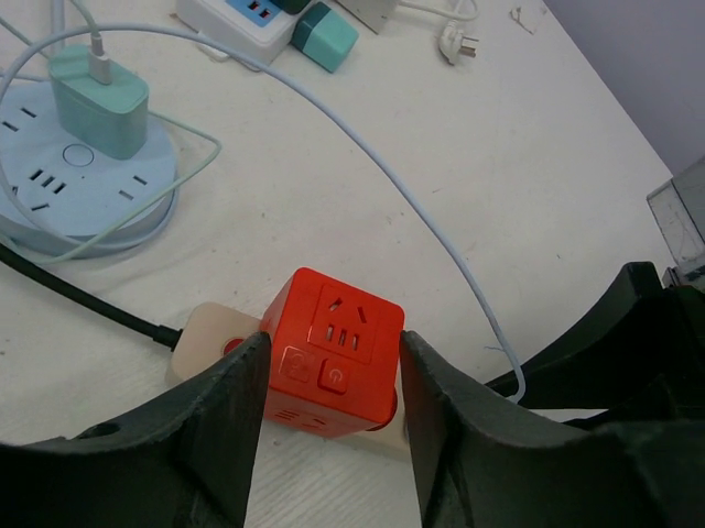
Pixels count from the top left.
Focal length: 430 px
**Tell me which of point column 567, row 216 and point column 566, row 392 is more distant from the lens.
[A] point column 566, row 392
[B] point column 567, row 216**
[B] point column 567, row 216

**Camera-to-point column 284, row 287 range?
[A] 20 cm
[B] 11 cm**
[A] 20 cm

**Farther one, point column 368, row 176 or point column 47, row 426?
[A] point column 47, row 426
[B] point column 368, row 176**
[B] point column 368, row 176

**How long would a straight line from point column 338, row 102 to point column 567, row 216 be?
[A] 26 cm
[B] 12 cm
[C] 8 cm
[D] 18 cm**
[A] 26 cm

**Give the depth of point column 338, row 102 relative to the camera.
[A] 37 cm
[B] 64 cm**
[A] 37 cm

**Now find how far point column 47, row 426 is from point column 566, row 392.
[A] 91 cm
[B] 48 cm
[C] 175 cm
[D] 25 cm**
[D] 25 cm

